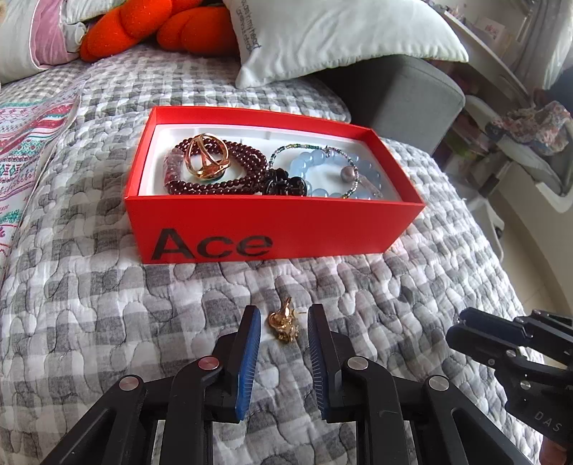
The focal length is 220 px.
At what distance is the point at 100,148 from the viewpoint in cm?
19.3

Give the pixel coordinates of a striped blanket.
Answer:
[25,142]

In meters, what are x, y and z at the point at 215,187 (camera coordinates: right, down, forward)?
(-0.040, -0.030, 0.142)

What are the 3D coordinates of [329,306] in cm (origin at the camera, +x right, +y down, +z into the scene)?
(2.7, 4.2, 16.3)

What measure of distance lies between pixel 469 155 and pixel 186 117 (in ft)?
4.882

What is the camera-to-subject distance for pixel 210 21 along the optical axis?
1.240 ft

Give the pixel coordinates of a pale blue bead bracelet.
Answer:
(315, 167)

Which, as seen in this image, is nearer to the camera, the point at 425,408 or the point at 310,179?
the point at 425,408

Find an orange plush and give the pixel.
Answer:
(150, 28)

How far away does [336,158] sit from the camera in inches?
7.52

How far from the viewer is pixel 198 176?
147 millimetres

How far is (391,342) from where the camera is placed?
15.6cm

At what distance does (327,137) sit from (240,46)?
30.7 cm

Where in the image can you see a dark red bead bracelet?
(229, 182)

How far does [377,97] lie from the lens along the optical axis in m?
0.357

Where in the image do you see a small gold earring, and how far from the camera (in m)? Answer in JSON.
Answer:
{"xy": [284, 323], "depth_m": 0.146}

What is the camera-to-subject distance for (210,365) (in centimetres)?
7.5

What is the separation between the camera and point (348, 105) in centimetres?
41.8

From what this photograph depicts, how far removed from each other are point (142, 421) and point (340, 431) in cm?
10.4

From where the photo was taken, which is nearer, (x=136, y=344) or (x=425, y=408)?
(x=425, y=408)

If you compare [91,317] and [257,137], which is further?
[257,137]

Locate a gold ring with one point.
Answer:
(206, 157)

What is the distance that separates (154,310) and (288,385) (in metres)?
0.084
